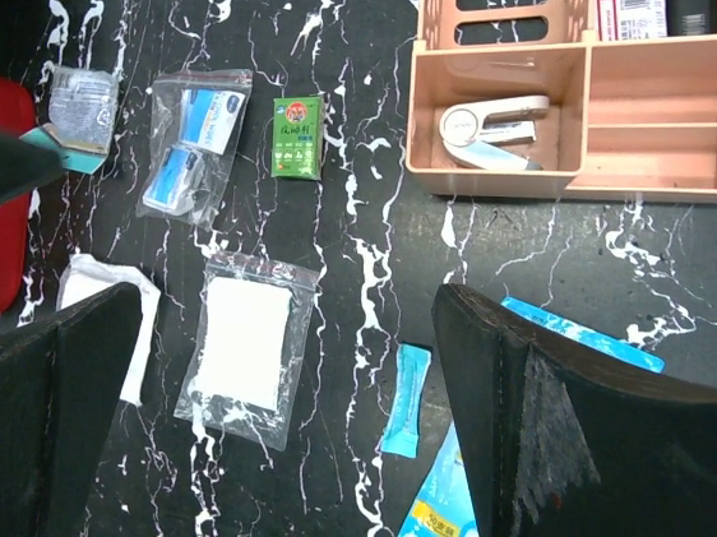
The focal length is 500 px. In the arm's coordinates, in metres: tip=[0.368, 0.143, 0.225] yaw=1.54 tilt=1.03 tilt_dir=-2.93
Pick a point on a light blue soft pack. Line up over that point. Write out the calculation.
Light blue soft pack: at (398, 440)
Going straight down, the gripper lands at: (407, 288)
Error right in the picture ≈ -0.008 m
Error up in the picture ≈ -0.102 m
Picture right, in the arm's axes = (cos(yaw), sin(yaw)) = (cos(1.54), sin(1.54)) = (0.031, 1.000)
Picture up, in the arm's axes = (-sin(yaw), cos(yaw)) = (-1.000, 0.031)
Move = error right × picture right + error up × picture up = -0.008 × (0.031, 1.000) + (-0.102) × (-1.000, 0.031) = (0.102, -0.011) m
Target = tip + move = (0.368, 0.143) + (0.102, -0.011) = (0.470, 0.132) m
Length of the move = √(0.102² + (-0.011)²) = 0.103 m
Lined up to begin with (within 0.02 m)? 0.103 ≥ 0.02, so no
